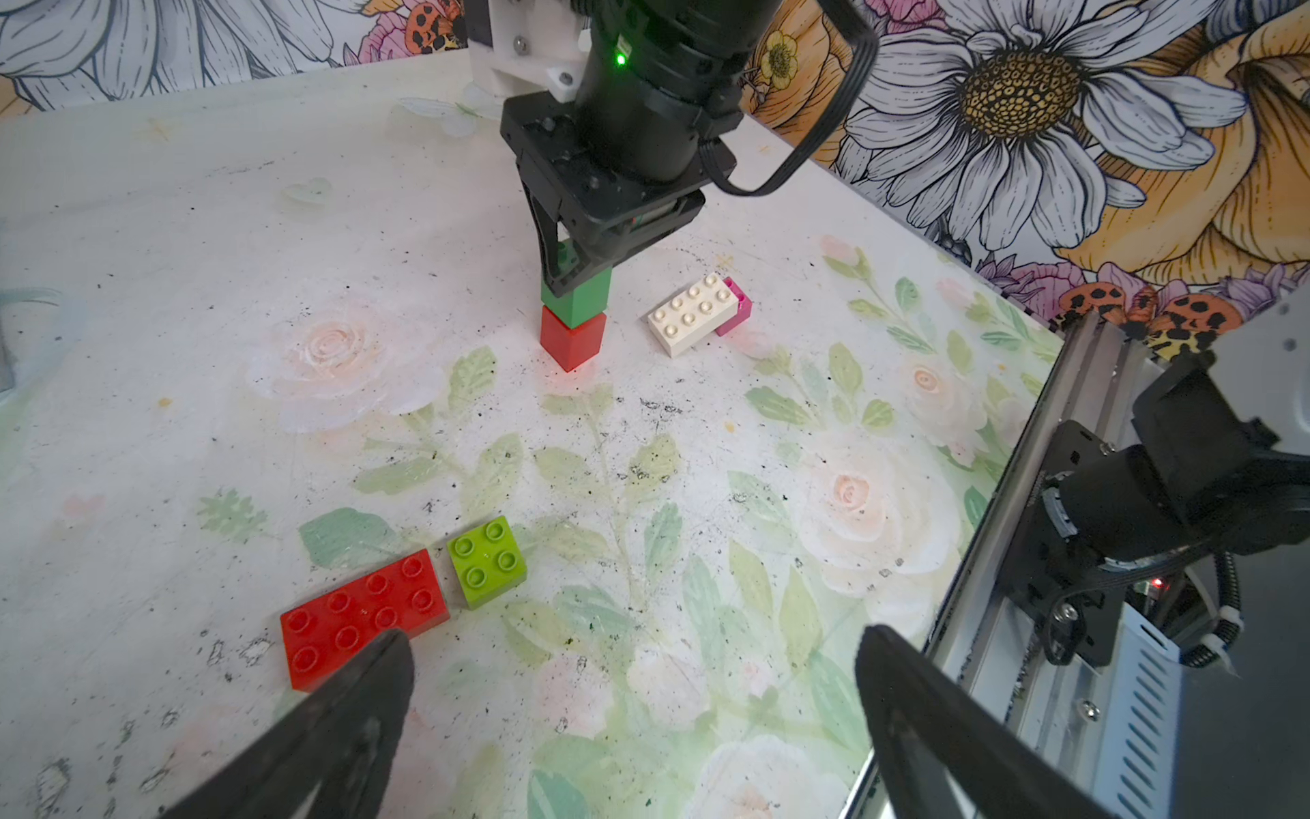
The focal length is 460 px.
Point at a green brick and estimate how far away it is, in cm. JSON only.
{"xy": [484, 550], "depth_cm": 23.3}
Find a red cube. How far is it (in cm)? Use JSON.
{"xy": [570, 345], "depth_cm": 30.6}
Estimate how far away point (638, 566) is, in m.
0.264
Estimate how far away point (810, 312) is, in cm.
41.9
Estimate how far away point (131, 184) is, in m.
0.339
